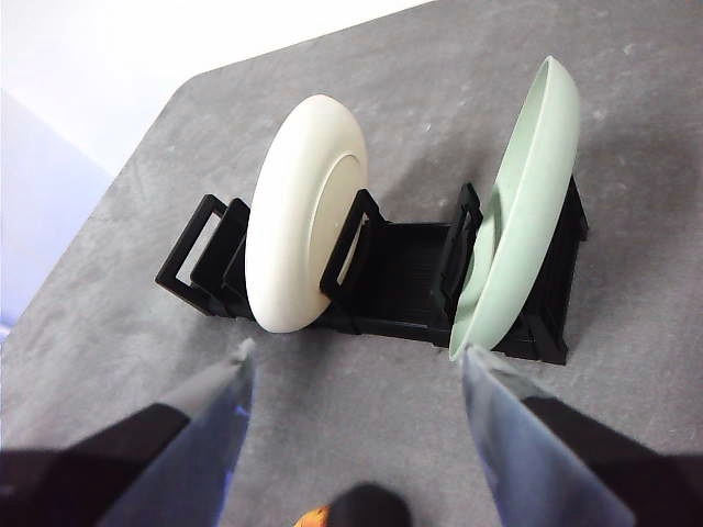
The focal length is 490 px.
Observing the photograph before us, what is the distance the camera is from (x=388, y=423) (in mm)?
392

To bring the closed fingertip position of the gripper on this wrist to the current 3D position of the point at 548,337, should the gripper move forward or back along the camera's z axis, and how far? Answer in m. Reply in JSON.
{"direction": "forward", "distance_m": 0.189}

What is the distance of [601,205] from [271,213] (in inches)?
10.43

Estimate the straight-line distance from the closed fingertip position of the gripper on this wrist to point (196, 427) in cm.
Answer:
5.1

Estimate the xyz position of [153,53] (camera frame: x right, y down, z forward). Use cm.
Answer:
(-42.7, -43.1, 102.7)

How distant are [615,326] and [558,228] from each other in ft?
0.28

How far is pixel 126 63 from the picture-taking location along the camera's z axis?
1.08 metres

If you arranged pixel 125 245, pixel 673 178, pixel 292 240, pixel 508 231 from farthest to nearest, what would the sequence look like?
pixel 125 245, pixel 673 178, pixel 292 240, pixel 508 231

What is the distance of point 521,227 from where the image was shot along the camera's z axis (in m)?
0.24

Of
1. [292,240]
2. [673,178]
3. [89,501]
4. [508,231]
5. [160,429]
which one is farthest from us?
[673,178]

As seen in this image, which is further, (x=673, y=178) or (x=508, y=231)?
(x=673, y=178)

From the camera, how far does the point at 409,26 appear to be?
0.71 metres

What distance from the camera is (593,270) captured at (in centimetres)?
37.6

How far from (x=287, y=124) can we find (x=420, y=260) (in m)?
0.18

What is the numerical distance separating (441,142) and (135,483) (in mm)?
512

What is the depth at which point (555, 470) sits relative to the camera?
87 mm

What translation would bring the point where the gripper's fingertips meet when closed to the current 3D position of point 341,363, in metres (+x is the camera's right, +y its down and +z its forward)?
(-0.017, 0.067, 0.314)

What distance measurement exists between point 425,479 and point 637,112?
1.165 ft

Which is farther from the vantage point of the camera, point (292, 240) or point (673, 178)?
point (673, 178)

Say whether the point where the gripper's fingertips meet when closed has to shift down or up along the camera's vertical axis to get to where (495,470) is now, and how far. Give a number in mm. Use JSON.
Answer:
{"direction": "down", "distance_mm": 21}

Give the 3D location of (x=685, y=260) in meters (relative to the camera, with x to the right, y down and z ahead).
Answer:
(0.227, -0.001, 0.347)

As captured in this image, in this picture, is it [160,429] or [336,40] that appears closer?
[160,429]

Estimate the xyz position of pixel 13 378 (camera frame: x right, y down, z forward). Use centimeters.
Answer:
(-50.1, 16.9, 71.7)

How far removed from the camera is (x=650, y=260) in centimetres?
35.9

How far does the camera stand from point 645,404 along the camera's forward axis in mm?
312

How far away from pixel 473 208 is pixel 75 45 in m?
1.08

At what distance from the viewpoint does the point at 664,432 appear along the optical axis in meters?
0.30
